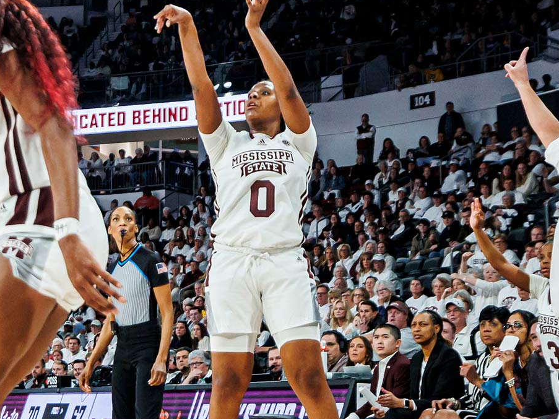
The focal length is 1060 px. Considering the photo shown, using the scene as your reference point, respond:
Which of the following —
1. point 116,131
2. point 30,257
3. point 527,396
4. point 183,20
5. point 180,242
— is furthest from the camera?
point 116,131

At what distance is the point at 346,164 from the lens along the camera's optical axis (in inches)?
922

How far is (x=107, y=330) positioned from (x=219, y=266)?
1.87 meters

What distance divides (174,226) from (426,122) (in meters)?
5.68

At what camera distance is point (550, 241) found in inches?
403

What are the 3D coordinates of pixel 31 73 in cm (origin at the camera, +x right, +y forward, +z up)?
(-69, 291, 38)

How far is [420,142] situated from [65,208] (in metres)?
17.6

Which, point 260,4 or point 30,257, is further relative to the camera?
point 260,4

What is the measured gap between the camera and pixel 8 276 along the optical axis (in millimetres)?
2800

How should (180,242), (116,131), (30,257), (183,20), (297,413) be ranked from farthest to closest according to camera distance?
1. (116,131)
2. (180,242)
3. (297,413)
4. (183,20)
5. (30,257)

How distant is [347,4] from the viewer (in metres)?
26.1

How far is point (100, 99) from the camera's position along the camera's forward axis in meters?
26.0

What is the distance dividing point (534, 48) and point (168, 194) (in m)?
8.27

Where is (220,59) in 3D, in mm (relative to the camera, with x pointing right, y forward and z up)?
(-1477, 26365, 3715)

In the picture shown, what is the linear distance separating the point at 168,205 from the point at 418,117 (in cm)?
583

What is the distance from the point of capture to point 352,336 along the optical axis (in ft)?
32.8

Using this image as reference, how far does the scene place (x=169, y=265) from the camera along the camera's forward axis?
59.6 ft

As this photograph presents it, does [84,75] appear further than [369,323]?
Yes

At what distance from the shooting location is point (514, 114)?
66.8ft

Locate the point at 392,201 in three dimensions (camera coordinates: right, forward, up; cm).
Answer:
(184, 1812, 13)

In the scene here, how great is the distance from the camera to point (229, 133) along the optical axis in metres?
5.25

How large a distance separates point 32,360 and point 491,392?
16.4 ft
